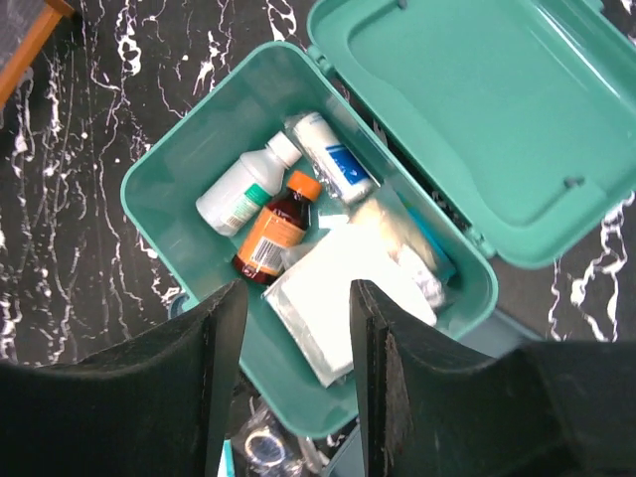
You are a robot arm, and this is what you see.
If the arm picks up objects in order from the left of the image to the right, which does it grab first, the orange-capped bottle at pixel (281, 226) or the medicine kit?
The orange-capped bottle.
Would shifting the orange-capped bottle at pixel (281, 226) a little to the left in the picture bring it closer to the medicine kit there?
No.
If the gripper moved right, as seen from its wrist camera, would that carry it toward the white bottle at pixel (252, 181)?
No.
